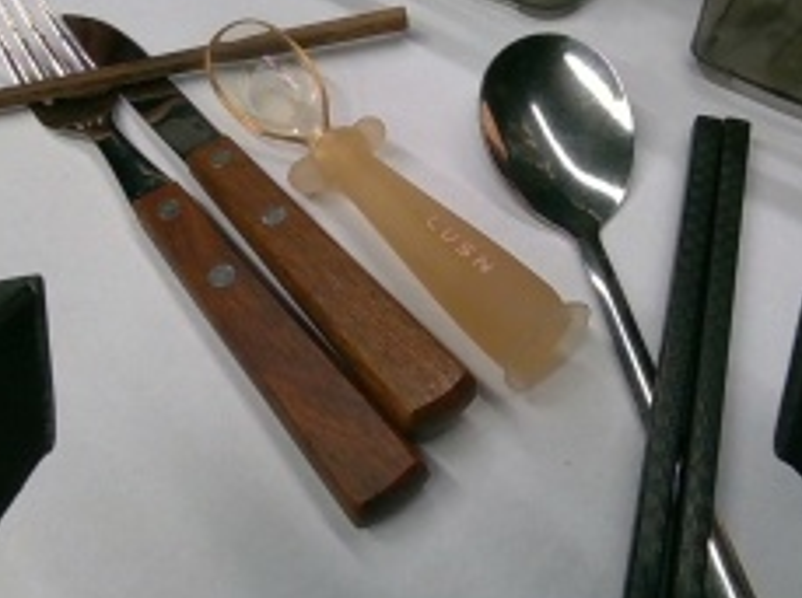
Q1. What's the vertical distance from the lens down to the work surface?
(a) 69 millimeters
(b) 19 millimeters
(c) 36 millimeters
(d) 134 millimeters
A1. (d) 134 millimeters

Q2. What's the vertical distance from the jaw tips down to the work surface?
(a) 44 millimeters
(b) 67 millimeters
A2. (a) 44 millimeters

